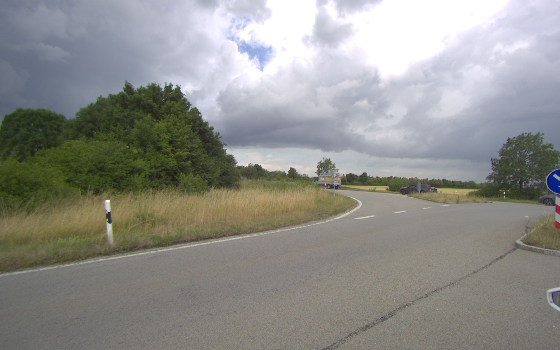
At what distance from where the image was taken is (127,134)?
21517 millimetres

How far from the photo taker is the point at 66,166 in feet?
51.1

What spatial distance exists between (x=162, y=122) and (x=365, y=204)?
53.9ft

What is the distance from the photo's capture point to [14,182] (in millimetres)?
12475

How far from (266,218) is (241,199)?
3.53 meters

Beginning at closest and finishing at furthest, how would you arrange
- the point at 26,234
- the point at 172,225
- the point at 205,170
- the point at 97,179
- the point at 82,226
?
the point at 26,234 → the point at 82,226 → the point at 172,225 → the point at 97,179 → the point at 205,170

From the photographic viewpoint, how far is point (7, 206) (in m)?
10.7

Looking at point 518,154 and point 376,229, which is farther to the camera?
point 518,154

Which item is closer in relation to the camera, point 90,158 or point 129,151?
point 90,158

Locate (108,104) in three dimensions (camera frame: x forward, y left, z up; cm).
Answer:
(2848, 1726, 695)

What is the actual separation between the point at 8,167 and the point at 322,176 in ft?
141

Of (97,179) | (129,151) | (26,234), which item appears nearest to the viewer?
(26,234)

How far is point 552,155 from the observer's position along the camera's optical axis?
3588 cm

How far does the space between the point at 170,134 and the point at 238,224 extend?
17156 mm

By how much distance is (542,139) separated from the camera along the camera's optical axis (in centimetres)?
3615

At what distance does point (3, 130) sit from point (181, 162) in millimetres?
24802

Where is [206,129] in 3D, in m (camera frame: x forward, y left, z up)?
(27.71, 7.34, 4.44)

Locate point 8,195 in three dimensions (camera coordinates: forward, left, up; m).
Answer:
(11.84, 11.30, -0.74)

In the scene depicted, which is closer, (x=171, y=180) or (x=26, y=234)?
(x=26, y=234)

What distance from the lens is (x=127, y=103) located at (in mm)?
25815

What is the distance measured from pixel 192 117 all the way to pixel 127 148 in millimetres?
7964

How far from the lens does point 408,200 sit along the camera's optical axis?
1931 centimetres

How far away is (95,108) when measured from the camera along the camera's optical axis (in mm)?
28706
